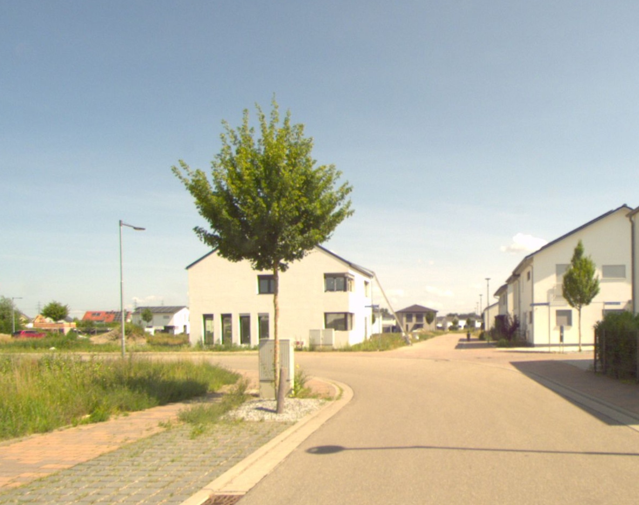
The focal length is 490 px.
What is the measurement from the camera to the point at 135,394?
10.8 metres

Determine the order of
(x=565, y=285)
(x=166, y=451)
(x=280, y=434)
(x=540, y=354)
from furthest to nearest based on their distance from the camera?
1. (x=565, y=285)
2. (x=540, y=354)
3. (x=280, y=434)
4. (x=166, y=451)

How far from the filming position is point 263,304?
3707 cm

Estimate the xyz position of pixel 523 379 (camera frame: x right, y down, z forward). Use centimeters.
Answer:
(652, 396, 1437)

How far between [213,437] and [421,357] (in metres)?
18.6

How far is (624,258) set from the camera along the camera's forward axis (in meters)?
29.2

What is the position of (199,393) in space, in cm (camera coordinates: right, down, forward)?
(-280, 348, 1244)

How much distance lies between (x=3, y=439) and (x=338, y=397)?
6800mm

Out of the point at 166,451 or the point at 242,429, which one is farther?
the point at 242,429

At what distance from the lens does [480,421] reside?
26.5 feet

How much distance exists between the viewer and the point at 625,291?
94.5 ft

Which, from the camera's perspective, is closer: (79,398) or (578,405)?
(578,405)

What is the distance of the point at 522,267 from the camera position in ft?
114

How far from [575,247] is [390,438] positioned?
28.0m

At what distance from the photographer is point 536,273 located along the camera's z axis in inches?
1208

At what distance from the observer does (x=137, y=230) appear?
82.7 ft

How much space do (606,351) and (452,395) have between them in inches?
203

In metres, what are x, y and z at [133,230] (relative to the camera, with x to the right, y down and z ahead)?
(-8.10, -0.77, 25.30)

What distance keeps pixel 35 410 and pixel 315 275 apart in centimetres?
2778

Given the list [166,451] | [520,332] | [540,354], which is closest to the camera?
[166,451]

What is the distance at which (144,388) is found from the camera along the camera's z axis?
12.2m

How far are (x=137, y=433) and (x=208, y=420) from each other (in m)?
1.11

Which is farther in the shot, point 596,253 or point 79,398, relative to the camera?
point 596,253
